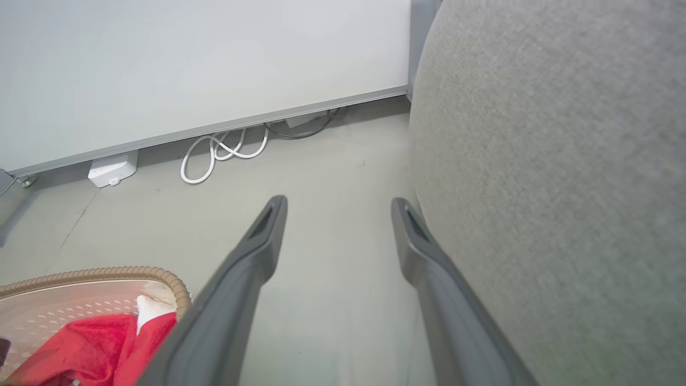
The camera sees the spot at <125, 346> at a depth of 26.8 cm.
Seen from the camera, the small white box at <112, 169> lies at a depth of 57.3 cm.
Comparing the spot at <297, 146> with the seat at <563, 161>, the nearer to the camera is the seat at <563, 161>.
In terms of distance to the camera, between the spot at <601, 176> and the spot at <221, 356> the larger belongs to the spot at <601, 176>.
